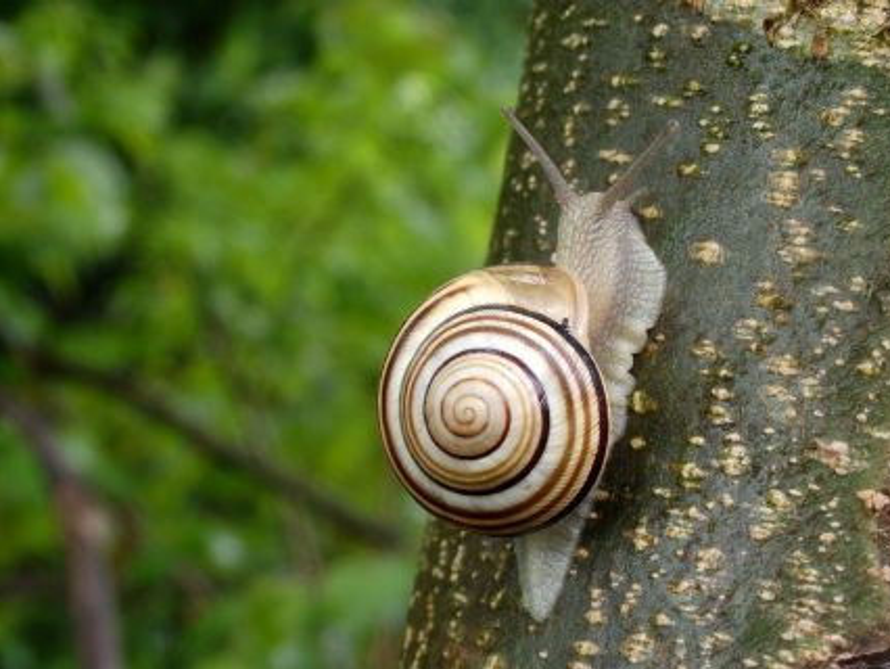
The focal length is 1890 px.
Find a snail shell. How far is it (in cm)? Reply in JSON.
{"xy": [498, 400], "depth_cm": 15.4}
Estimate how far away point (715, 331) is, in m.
0.136
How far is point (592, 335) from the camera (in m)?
0.157
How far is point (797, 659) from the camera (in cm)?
13.1
